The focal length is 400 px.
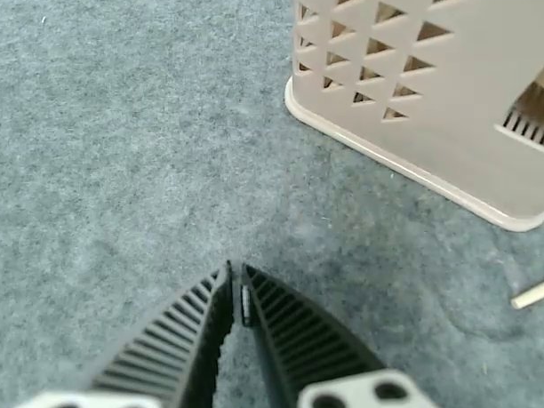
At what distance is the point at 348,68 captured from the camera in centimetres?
14.8

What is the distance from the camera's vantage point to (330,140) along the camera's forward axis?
183 mm

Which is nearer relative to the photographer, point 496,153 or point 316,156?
point 496,153

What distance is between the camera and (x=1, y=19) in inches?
8.76

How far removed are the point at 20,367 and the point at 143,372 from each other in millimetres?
99

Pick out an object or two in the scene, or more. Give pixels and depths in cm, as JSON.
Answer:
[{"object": "basket", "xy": [417, 89], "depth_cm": 13.6}]

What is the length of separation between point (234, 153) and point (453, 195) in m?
0.10

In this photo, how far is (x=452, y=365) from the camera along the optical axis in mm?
145

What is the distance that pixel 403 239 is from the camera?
6.38 inches

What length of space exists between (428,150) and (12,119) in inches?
7.54

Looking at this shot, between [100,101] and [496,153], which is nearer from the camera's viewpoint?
[496,153]

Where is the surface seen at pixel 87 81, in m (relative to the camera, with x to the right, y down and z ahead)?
(-0.092, -0.061, 0.202)

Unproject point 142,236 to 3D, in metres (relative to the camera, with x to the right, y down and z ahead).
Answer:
(-0.054, 0.014, 0.169)

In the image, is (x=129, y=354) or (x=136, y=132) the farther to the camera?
(x=136, y=132)

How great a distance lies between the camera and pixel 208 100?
19.4 centimetres

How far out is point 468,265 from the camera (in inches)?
6.20

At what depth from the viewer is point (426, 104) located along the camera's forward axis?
13.9cm

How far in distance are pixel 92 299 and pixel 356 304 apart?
10.3cm
